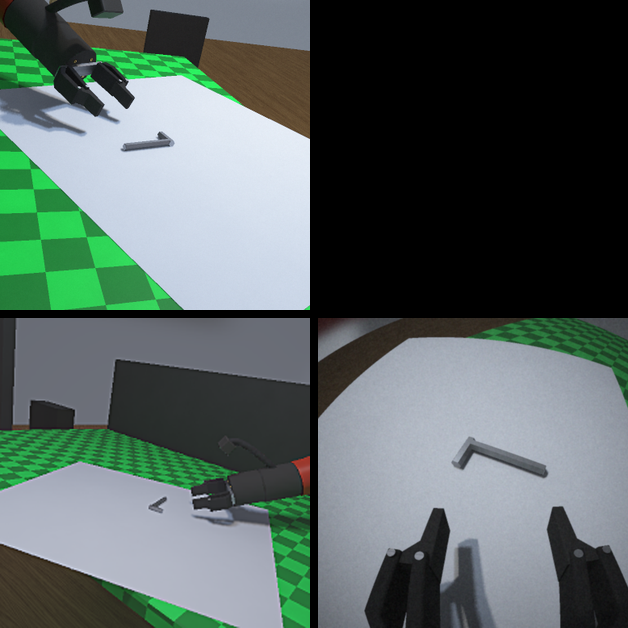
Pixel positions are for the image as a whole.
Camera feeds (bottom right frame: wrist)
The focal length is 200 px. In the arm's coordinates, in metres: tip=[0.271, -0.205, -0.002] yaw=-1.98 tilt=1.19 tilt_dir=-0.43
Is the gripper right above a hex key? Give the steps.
Hex key: pixel (496, 455)
Going straight down, the gripper lands at: (496, 534)
Error right in the image ≈ 0.001 m
Error up in the image ≈ 0.067 m
Image right, in the arm's axes = (cos(yaw), sin(yaw)) = (cos(-1.98), sin(-1.98)) = (-0.398, -0.917)
Image up, in the arm's axes = (-sin(yaw), cos(yaw)) = (0.917, -0.398)
Move = error right · image right + error up · image up = 0.001 · (-0.398, -0.917) + 0.067 · (0.917, -0.398) = (0.061, -0.028) m
New position = tip + move = (0.271, -0.205) + (0.061, -0.028) = (0.332, -0.233) m
Length of the move = √(0.061² + (-0.028)²) = 0.067 m
Lined up (within 0.02 m)? 0.067 ≥ 0.02, so no
